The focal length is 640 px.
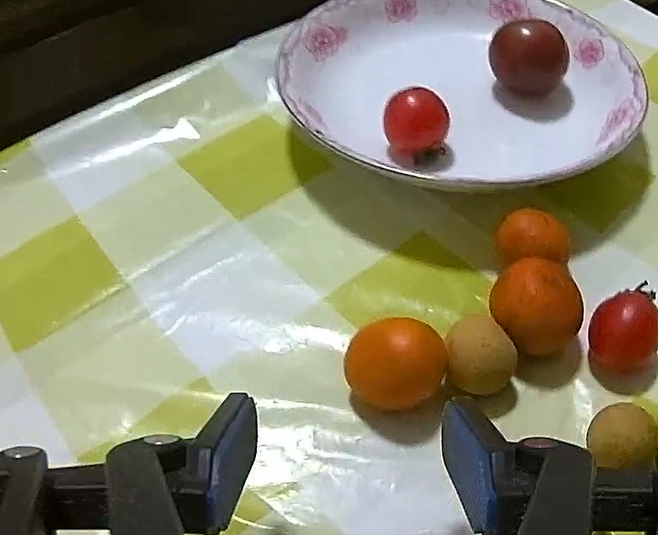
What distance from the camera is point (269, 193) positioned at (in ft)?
0.931

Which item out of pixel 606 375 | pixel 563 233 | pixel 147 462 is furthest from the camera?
pixel 563 233

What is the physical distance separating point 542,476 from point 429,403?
0.123m

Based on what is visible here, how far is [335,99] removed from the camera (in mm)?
310

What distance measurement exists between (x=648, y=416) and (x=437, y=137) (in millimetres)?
150

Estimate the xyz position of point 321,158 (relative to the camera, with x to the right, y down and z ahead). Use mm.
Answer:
(-4, -51, 298)

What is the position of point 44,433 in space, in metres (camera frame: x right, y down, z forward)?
(-0.102, 0.059, 0.206)

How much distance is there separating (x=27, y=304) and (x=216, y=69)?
0.539 feet

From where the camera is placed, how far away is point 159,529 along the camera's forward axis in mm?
76

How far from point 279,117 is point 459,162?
3.77 inches

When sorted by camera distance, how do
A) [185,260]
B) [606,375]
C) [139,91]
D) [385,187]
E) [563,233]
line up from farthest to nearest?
[139,91] → [385,187] → [185,260] → [563,233] → [606,375]

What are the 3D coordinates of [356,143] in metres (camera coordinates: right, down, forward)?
(0.013, -0.057, 0.288)

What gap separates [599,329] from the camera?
20.9cm

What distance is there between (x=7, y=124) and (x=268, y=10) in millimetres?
164

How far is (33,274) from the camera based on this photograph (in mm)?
256

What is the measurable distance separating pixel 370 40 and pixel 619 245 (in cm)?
17.7

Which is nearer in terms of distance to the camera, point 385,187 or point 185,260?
point 185,260

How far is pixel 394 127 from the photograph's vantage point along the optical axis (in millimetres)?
272

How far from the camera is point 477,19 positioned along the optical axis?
34.6 cm

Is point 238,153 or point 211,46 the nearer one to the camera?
point 238,153

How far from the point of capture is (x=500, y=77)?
30.3cm

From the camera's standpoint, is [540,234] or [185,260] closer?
[540,234]

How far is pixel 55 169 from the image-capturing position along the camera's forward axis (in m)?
0.296
